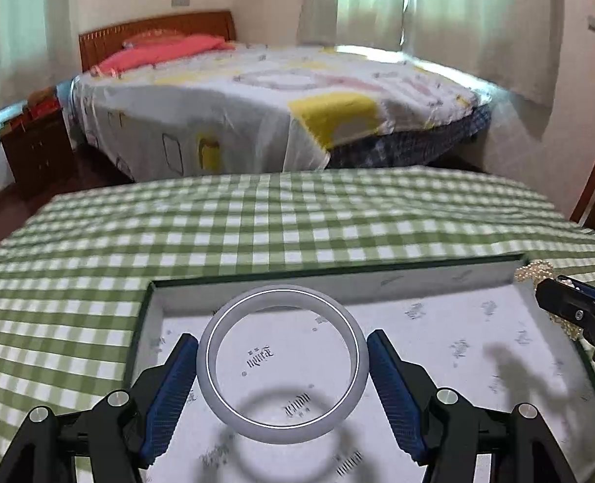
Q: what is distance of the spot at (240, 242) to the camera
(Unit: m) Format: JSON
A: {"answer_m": 0.283}
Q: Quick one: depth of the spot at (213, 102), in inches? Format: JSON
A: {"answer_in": 20.5}
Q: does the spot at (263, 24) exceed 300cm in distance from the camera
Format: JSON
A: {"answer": false}
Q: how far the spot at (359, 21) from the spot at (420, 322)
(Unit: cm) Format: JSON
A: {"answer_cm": 184.9}
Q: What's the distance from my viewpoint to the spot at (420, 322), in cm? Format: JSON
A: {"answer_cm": 21.3}
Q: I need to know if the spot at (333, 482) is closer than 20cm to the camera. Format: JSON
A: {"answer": true}
